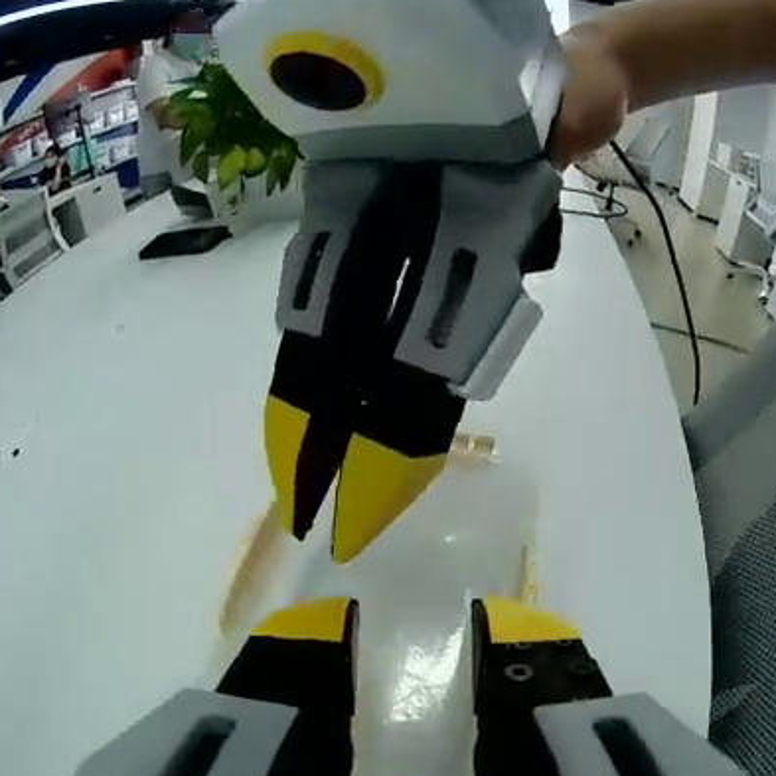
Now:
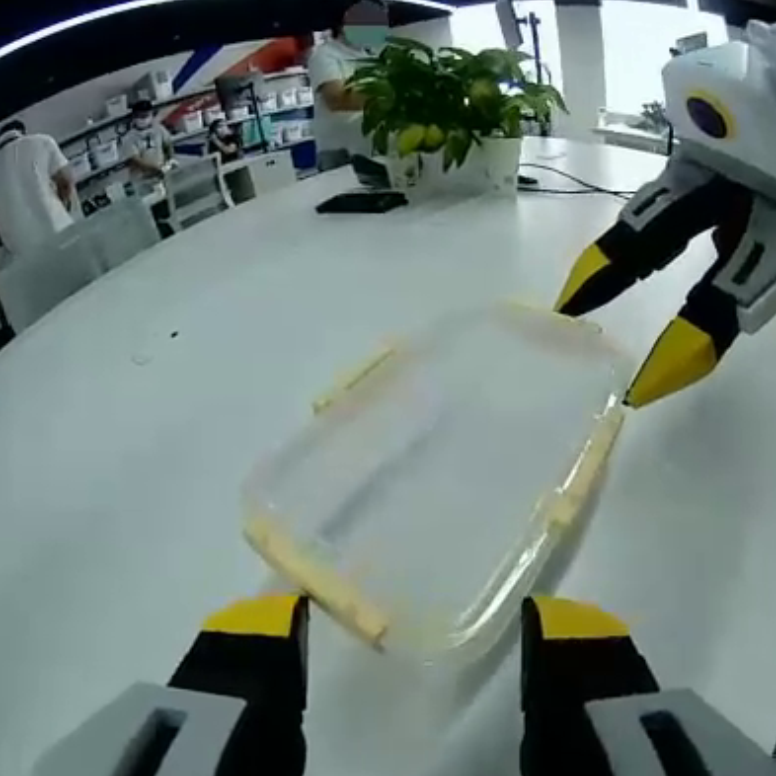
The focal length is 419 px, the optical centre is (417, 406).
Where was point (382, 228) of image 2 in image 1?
[206, 268]
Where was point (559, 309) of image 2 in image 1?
hidden
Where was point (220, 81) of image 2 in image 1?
[48, 106]
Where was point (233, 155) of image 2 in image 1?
[62, 184]
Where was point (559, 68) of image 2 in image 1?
hidden
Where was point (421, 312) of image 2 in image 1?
[261, 388]
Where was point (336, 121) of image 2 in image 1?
[161, 142]
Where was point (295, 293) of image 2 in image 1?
[127, 377]
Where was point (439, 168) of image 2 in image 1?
[262, 192]
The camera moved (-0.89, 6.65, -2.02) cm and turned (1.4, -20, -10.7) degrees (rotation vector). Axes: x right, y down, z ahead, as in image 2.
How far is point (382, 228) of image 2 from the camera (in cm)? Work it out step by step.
Same point in image 1: (206, 268)
Lens distortion: too large to triangulate
Depth by eye: about 58.9 cm
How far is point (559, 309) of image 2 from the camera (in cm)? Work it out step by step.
Same point in image 1: hidden, so can't triangulate
Depth by eye: about 21.7 cm
